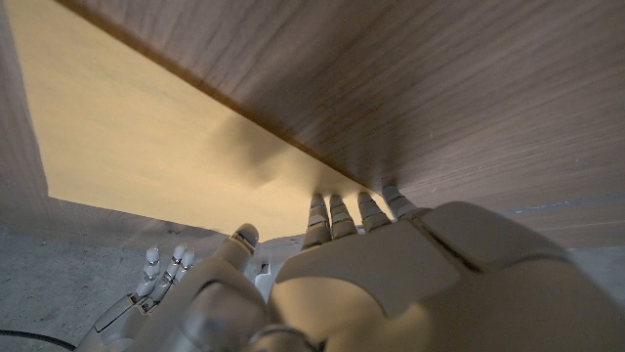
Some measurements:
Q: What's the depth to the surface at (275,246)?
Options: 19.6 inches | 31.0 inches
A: 19.6 inches
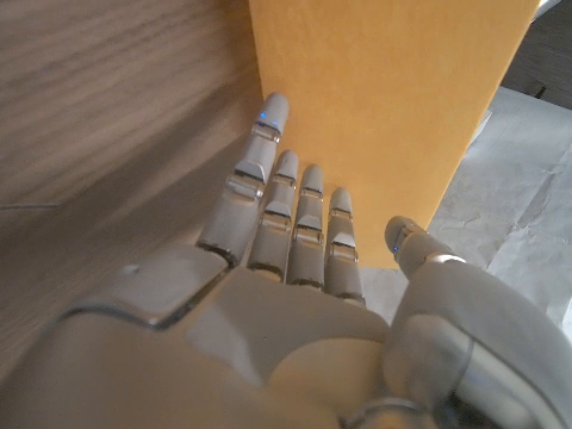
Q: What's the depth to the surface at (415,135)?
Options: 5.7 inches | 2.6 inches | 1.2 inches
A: 5.7 inches
